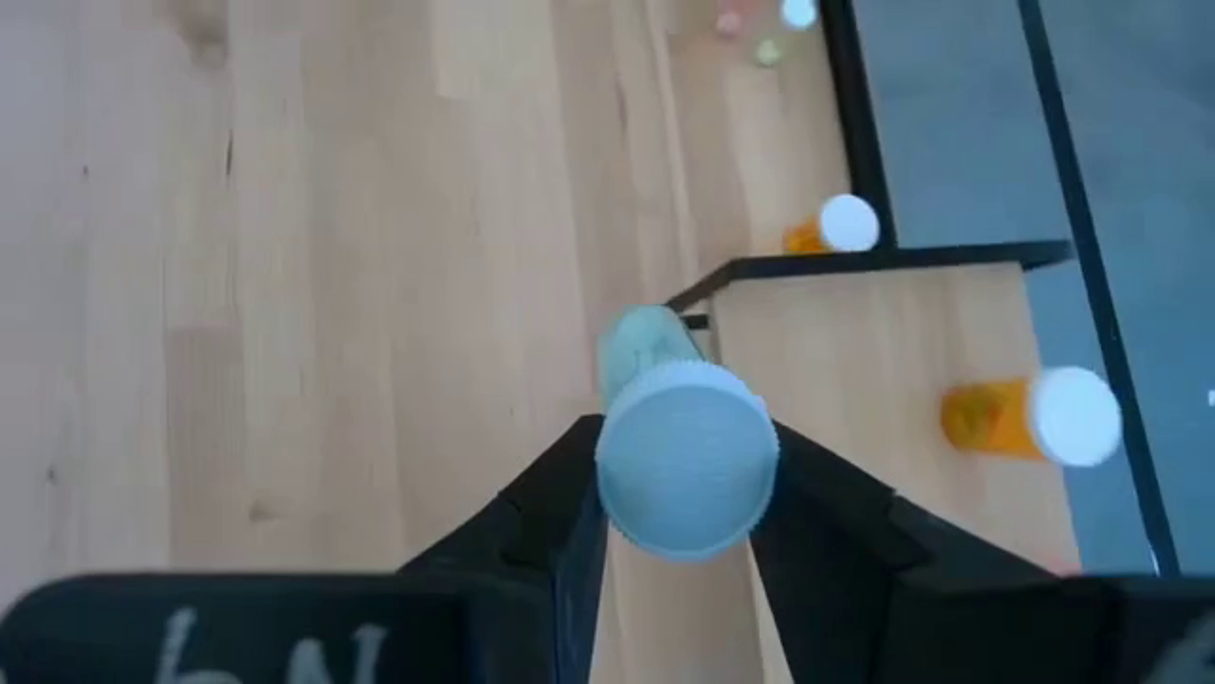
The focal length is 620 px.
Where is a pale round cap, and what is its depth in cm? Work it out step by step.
Pixel: (686, 462)
Edge pixels: (687, 361), (687, 559)
Span in pixels = 559 - 361 = 198 px
True span: about 2.8 cm
Depth = focal length * true span / span in pixels = 620 * 2.8 / 198 = 8.8 cm
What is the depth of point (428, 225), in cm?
44.4
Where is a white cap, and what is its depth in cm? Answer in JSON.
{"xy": [1035, 417], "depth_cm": 28.6}
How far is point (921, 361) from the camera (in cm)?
34.0
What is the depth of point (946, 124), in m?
1.545
